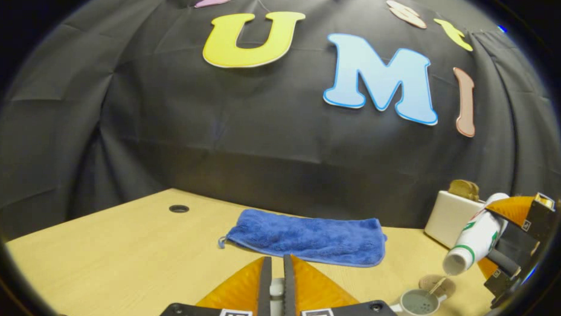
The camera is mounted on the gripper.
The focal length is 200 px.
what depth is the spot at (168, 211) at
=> 45.4 cm
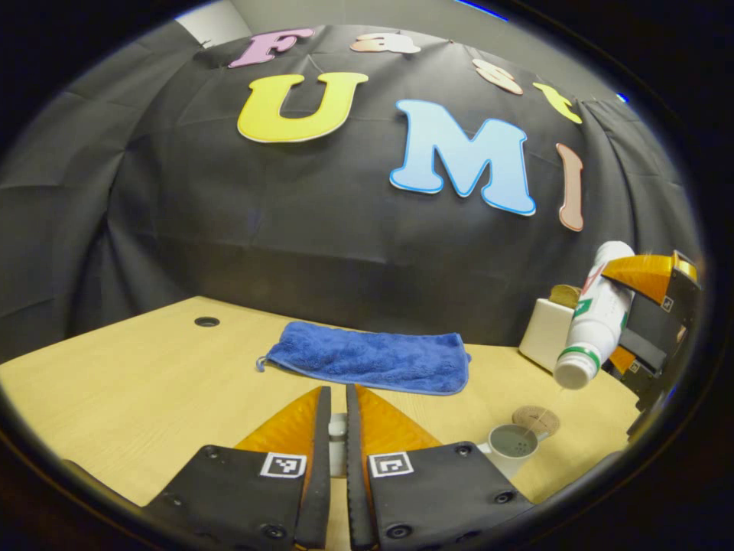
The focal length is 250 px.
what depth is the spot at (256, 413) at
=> 23.4 cm
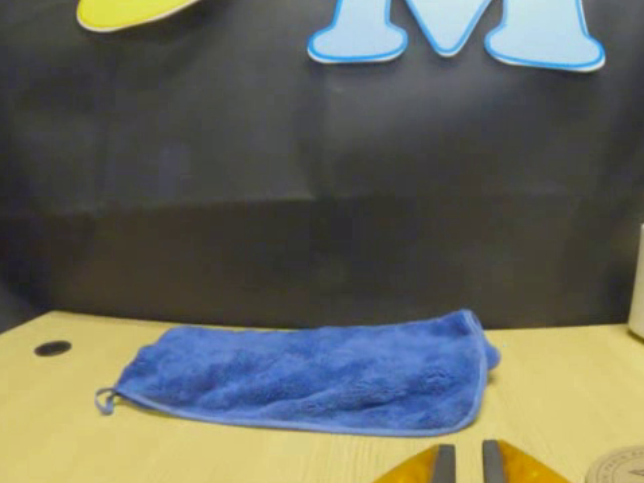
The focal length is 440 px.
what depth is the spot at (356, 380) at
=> 39.0 cm
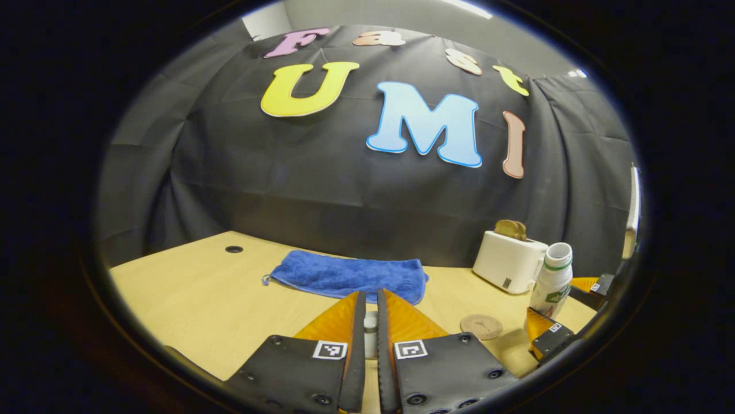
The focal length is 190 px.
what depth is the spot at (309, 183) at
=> 55.2 cm
